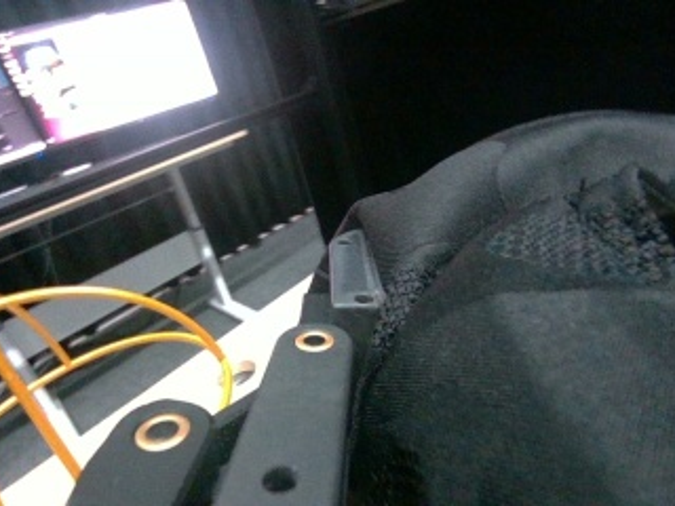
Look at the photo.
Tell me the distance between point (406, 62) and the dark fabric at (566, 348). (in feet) about 4.7ft
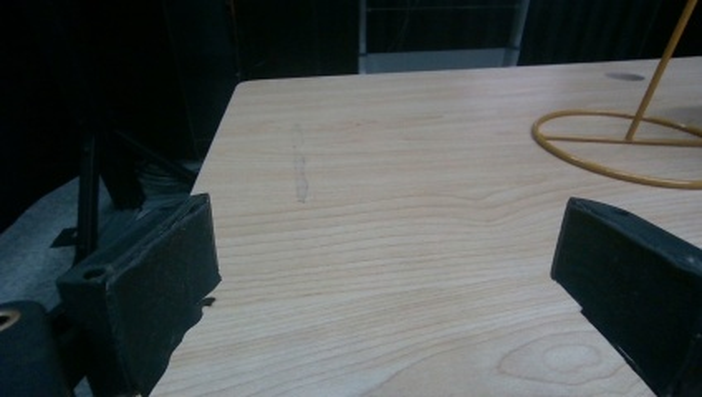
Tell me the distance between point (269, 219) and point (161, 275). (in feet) about 0.6ft
